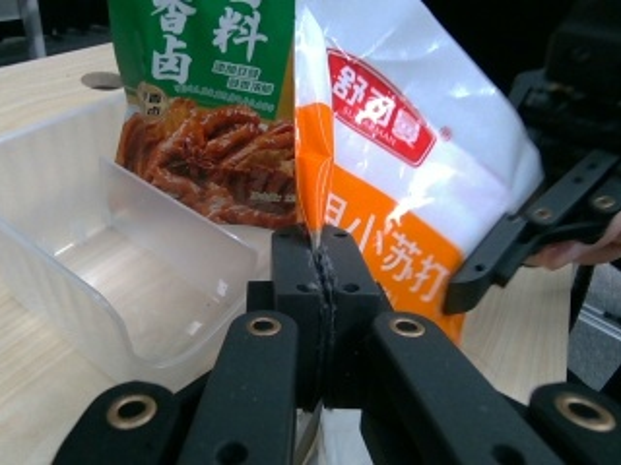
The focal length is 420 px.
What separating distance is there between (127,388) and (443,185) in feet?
0.424

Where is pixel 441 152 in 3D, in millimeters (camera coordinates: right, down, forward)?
(47, -29, 158)

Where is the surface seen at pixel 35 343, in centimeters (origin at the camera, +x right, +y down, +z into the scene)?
(-15.5, 6.3, 22.3)

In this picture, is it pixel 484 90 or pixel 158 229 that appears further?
pixel 158 229

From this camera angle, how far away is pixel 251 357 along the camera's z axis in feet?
0.208

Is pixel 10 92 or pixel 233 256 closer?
pixel 233 256

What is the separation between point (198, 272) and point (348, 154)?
0.172 metres

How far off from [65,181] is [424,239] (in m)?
0.223

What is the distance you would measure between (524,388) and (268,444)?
29.8cm

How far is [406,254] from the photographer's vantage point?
149mm

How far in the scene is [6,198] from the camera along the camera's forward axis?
0.724 feet

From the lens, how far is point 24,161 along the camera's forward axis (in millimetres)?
222

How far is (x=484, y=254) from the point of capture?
156 mm

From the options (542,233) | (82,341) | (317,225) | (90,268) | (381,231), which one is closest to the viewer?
(317,225)

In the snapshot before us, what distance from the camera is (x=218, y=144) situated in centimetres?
27.3

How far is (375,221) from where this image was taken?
14.1cm

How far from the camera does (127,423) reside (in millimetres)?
52

